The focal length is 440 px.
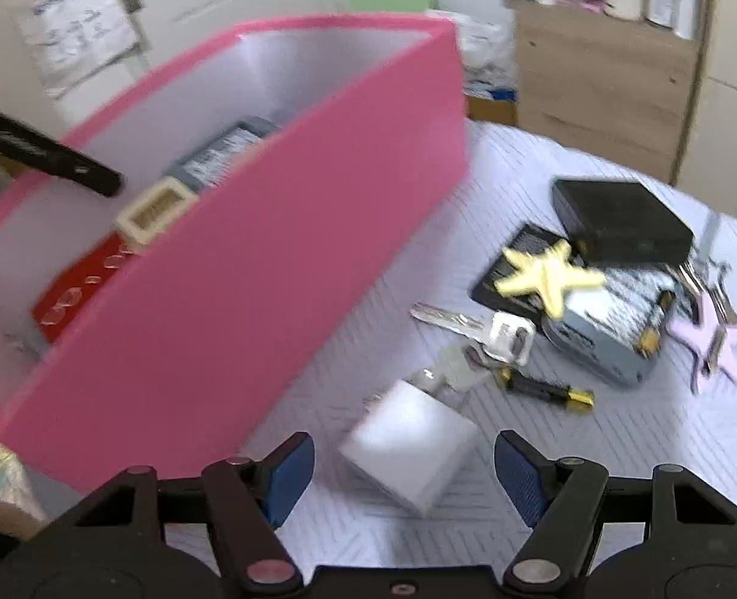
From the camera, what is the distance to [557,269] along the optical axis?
0.191 meters

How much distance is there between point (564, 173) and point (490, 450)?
0.193 metres

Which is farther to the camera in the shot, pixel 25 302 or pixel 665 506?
pixel 25 302

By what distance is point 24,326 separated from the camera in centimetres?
24.6

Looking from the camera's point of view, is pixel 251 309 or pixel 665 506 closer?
pixel 665 506

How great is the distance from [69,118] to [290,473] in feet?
4.127

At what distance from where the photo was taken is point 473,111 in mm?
1304

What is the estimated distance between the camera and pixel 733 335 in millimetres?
166

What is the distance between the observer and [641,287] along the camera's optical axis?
19.3cm

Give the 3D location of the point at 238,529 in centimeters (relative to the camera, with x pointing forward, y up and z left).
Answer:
(6.6, -3.8, 2.2)

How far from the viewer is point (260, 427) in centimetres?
19.8

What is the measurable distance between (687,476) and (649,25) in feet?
3.568

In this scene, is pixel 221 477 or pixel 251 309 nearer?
pixel 221 477

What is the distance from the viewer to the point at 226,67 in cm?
33.0

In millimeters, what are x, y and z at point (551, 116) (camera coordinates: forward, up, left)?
(1035, 488, -466)

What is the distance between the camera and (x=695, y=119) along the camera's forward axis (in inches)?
29.01

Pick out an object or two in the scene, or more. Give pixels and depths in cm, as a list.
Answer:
- pink star clip (711,338): 16.7 cm
- yellow star clip (548,278): 19.0 cm
- pink box (228,284): 15.7 cm
- white cube charger (409,453): 15.4 cm
- black box (621,217): 19.4 cm

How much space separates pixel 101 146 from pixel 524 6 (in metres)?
1.011
